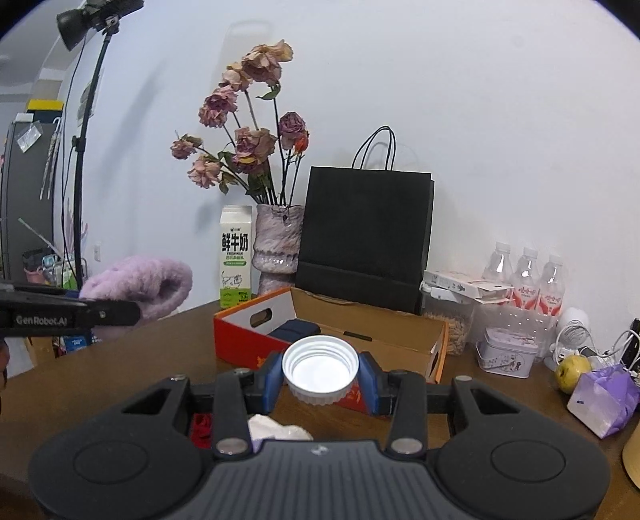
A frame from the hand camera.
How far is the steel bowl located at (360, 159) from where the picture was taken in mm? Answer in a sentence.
This image doesn't seem to have a steel bowl in it.

What's the camera's distance to point (182, 276) in mm? Tell me briefly.
Depth: 225 mm.

In three-dimensional space, how far apart are the open box located at (372, 326) and point (387, 111) in mm? Tell me briefly.
About 474 mm, straight-line.

How far from the camera would you say point (161, 104) is in mm? Answer in a sentence.
I'd say 877 mm.

